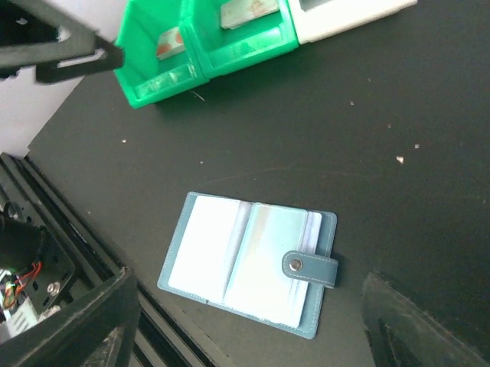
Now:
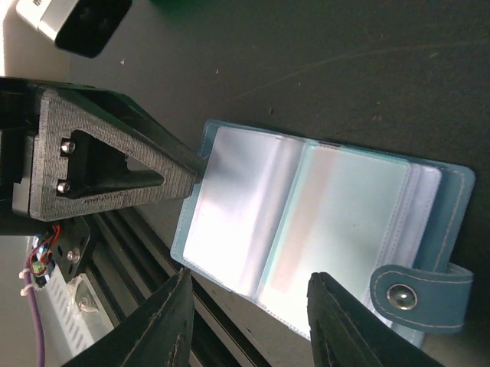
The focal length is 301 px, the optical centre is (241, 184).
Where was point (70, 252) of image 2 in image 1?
[51, 285]
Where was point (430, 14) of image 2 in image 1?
[324, 156]
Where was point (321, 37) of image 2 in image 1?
[270, 155]
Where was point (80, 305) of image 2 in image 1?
hidden
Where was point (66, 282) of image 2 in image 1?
[39, 313]
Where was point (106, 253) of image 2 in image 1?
[86, 287]
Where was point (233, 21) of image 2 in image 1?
[216, 133]
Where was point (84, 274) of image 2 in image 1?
[58, 306]
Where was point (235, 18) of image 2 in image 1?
[218, 131]
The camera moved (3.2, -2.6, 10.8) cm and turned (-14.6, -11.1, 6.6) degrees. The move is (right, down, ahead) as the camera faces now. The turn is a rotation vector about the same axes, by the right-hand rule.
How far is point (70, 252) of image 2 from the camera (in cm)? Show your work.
Match in image 1: (51, 285)
Lens distortion: small
Without the rotation = (51, 285) rotated by (14.6, 11.1, -6.6) degrees = (139, 215)
Shift in x = 139 - 70 = 69 px
Pixels from centre = 139 - 241 = -102 px
Depth = (focal length * move right - pixels from centre * move ahead) / shift = (301 * 3.2 - (-102) * 10.8) / 69 = (963.2 - (-1101.6)) / 69 = 2064.8 / 69 = 29.9 cm
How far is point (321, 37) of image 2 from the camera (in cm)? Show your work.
Match in image 1: (270, 155)
Lens distortion: small
Without the rotation = (270, 155) rotated by (14.6, 11.1, -6.6) degrees = (326, 64)
Shift in y = 64 - 37 = 27 px
Pixels from centre = 64 - 184 = -120 px
Depth = (focal length * move down - pixels from centre * move ahead) / shift = (301 * (-2.6) - (-120) * 10.8) / 27 = (-782.6 - (-1296)) / 27 = 513.4 / 27 = 19.0 cm
